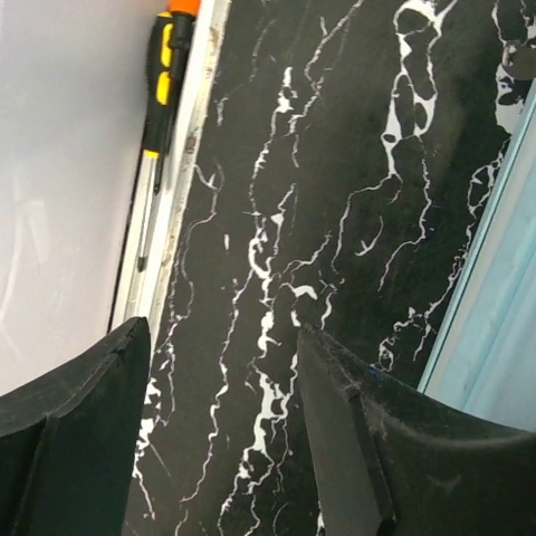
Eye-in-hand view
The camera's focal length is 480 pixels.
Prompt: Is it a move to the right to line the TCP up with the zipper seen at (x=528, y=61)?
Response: yep

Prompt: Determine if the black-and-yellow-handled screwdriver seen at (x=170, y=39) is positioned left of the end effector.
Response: yep

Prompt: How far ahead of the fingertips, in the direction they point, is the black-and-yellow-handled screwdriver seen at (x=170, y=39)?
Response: about 25.3 cm

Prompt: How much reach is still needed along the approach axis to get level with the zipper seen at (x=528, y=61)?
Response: about 15.7 cm

